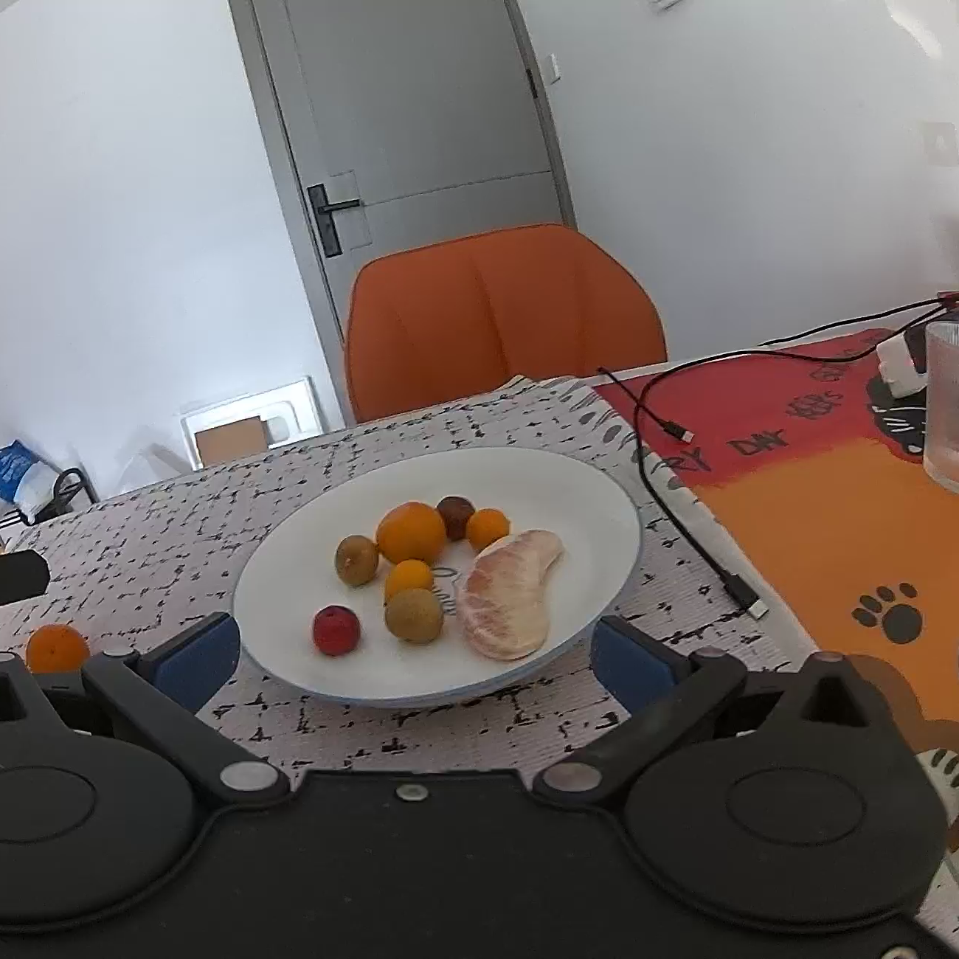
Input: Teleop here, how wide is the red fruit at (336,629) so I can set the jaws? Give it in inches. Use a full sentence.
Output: Edge to edge, the red fruit at (336,629) spans 0.9 inches.
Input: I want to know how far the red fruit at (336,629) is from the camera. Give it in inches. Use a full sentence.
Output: Along the camera's viewing axis, the red fruit at (336,629) is 10.1 inches out.
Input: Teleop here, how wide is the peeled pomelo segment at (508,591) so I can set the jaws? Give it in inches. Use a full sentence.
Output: The peeled pomelo segment at (508,591) is approximately 1.7 inches in width.
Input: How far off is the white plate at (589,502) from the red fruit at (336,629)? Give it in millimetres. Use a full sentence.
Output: The red fruit at (336,629) and the white plate at (589,502) are 149 millimetres apart.
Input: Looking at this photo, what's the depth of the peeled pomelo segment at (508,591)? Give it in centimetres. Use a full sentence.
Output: The peeled pomelo segment at (508,591) appears at a camera distance of 25.3 centimetres.
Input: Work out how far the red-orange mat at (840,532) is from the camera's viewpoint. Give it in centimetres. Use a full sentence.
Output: In this image, the depth of the red-orange mat at (840,532) is roughly 24.9 centimetres.
